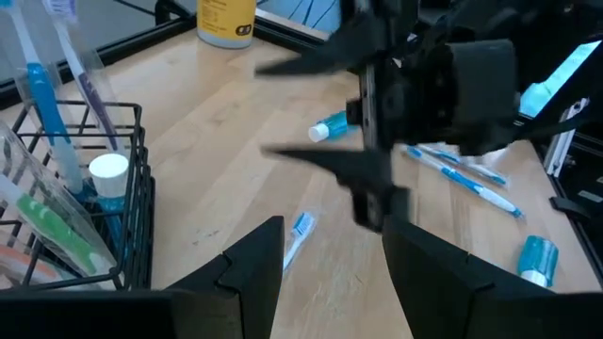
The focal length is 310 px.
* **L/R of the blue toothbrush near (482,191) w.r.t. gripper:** Right
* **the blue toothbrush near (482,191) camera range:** 43 cm
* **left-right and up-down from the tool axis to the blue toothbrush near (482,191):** 24 cm right, then 12 cm down
